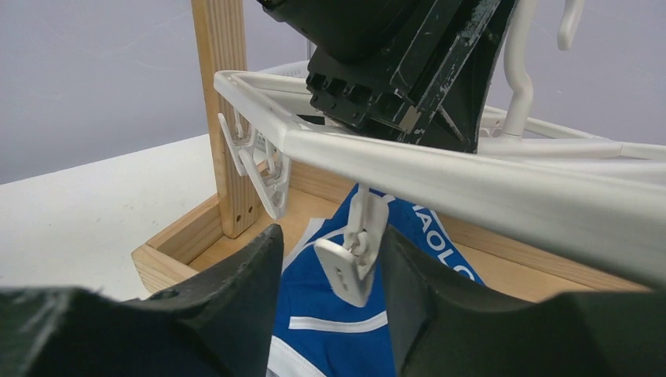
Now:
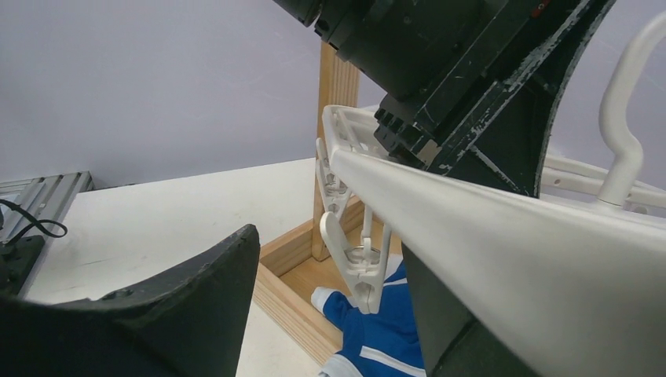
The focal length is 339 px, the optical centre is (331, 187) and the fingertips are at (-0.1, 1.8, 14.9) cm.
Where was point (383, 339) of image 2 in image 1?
[312, 303]
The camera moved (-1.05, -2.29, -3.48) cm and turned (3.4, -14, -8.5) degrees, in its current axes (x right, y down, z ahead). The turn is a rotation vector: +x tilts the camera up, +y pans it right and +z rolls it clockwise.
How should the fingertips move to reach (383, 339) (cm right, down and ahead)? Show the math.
Same point in image 1: (312, 303)
Lens distortion: small
With the camera's turn undone = (312, 303) rotated by (-3.4, 14, 8.5) degrees = (377, 329)
Shift in y = 329 - 339 = -10 px
Pixels from centre = 329 - 187 = 142 px
Depth = (focal length * move down - pixels from centre * move ahead) / shift = (339 * (-2.29) - 142 * (-3.48)) / (-10) = (-776.31 - (-494.16)) / (-10) = -282.15 / (-10) = 28.2 cm
Right of the camera ≈ 4.4 cm
Down from the camera ≈ 12.8 cm
From the fingertips = (right, down, depth) - fingertips = (4.4, 12.8, 28.2) - (-0.1, 1.8, 14.9) = (4.5, 11.0, 13.3) cm
Between the fingers? no
